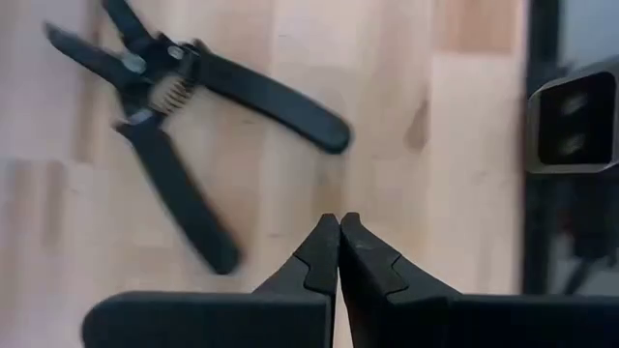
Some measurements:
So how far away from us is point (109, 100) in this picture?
6.5 inches
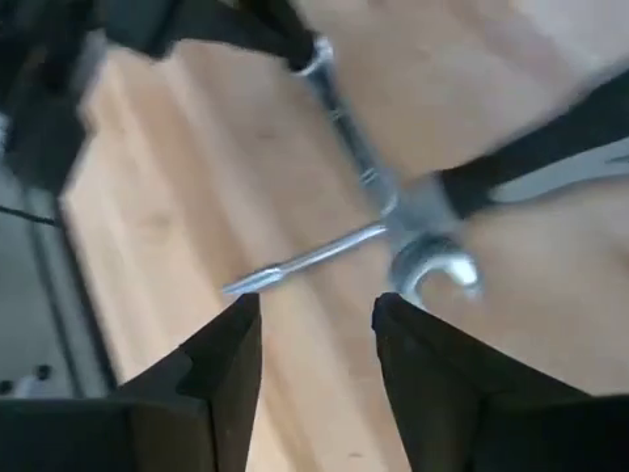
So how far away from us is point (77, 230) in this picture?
11.2 inches
